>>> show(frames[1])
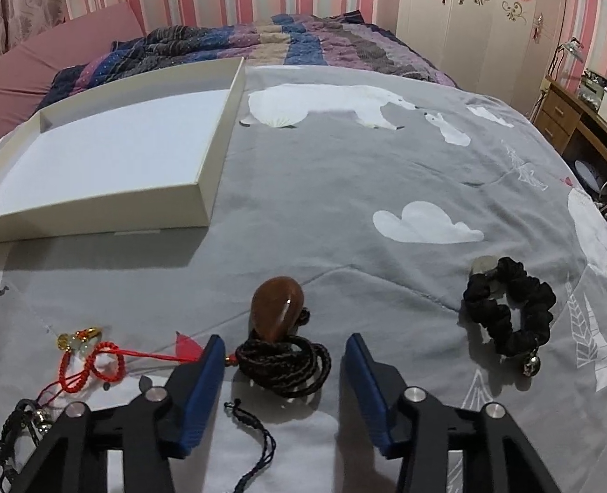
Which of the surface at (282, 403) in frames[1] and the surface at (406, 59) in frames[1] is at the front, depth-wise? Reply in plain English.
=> In the depth comparison of the surface at (282, 403) in frames[1] and the surface at (406, 59) in frames[1], the closer one is the surface at (282, 403) in frames[1].
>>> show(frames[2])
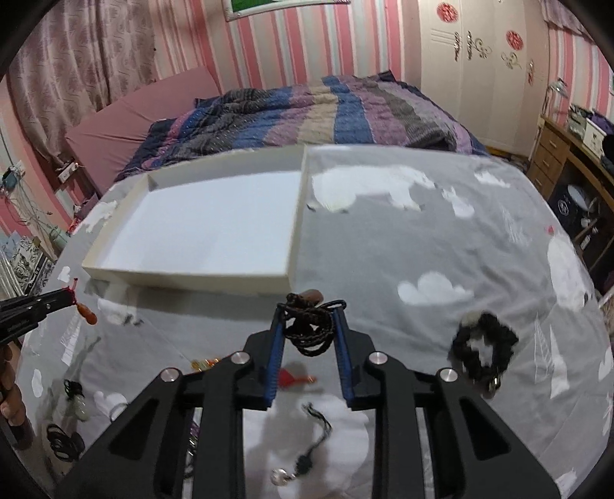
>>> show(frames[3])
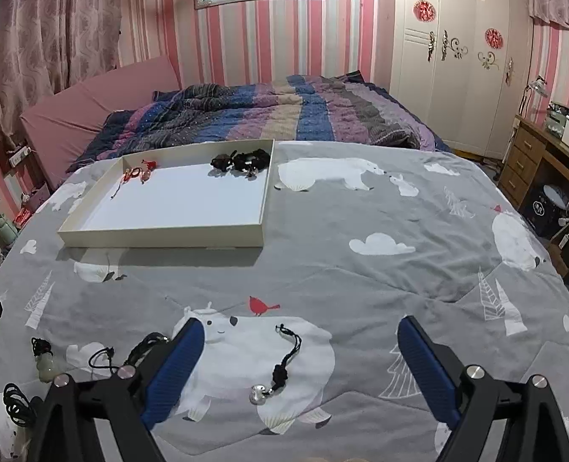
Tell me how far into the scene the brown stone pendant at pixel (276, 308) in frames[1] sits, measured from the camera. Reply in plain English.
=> The brown stone pendant at pixel (276, 308) in frames[1] lies at roughly 0.122 metres from the camera.
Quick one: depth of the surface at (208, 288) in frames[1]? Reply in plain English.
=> The depth at the surface at (208, 288) in frames[1] is 0.141 metres.
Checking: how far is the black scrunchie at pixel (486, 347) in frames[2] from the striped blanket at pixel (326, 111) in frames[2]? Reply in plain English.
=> Measured point to point, the black scrunchie at pixel (486, 347) in frames[2] and the striped blanket at pixel (326, 111) in frames[2] are 1.341 metres apart.
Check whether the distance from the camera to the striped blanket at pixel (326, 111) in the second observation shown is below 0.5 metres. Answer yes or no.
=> No.
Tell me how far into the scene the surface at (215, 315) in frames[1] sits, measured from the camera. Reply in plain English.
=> The z-distance from the camera to the surface at (215, 315) in frames[1] is 0.132 metres.
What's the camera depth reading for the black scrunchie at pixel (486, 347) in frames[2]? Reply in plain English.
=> From the look of it, the black scrunchie at pixel (486, 347) in frames[2] is 0.154 metres from the camera.
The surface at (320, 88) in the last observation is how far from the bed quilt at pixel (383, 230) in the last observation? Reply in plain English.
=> Taking depth into account, the bed quilt at pixel (383, 230) in the last observation and the surface at (320, 88) in the last observation are 1.942 metres apart.
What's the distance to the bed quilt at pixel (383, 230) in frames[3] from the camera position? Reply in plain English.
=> From the look of it, the bed quilt at pixel (383, 230) in frames[3] is 0.312 metres from the camera.
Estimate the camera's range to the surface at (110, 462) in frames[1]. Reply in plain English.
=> The depth of the surface at (110, 462) in frames[1] is 0.080 metres.
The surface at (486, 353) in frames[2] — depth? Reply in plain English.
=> Looking through the camera, the surface at (486, 353) in frames[2] is about 0.150 metres away.
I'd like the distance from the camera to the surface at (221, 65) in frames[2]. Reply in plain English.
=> From where the picture was taken, the surface at (221, 65) in frames[2] is about 2.015 metres away.
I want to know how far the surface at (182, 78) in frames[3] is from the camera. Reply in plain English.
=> The estimated depth of the surface at (182, 78) in frames[3] from the camera is 2.485 metres.
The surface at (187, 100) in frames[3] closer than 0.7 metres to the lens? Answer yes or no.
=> No.
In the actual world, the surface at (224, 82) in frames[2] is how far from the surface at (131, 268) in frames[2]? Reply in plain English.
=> Taking depth into account, the surface at (224, 82) in frames[2] and the surface at (131, 268) in frames[2] are 2.933 metres apart.
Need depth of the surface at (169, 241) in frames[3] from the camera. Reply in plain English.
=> The z-distance from the camera to the surface at (169, 241) in frames[3] is 0.292 metres.
